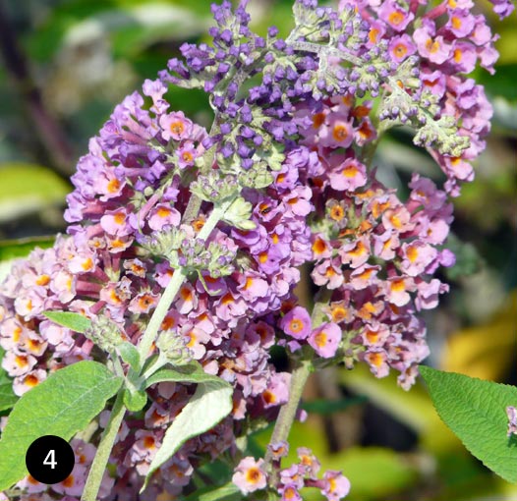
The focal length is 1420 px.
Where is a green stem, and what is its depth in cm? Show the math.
Pixel: (296, 387)
Edges: (270, 485), (327, 289)
Span in pixels = √((327 − 270)² + (485 − 289)²) = 204 px
Real span ≈ 6.9 cm
Depth = focal length × real span ÷ span in pixels = 1420 × 6.9 ÷ 204 = 48.0 cm
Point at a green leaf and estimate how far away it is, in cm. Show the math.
Pixel: (195, 418)
Edges: (141, 491), (227, 383)
Span in pixels = √((227 − 141)² + (491 − 383)²) = 138 px
Real span ≈ 4.2 cm
Depth = focal length × real span ÷ span in pixels = 1420 × 4.2 ÷ 138 = 43.2 cm
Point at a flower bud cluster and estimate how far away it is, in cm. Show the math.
Pixel: (173, 348)
Edges: (160, 333), (187, 362)
Span in pixels = √((187 − 160)² + (362 − 333)²) = 40 px
Real span ≈ 1.2 cm
Depth = focal length × real span ÷ span in pixels = 1420 × 1.2 ÷ 40 = 42.6 cm
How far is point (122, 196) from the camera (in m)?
0.45
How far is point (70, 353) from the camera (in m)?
0.45
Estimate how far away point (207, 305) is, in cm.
44.0
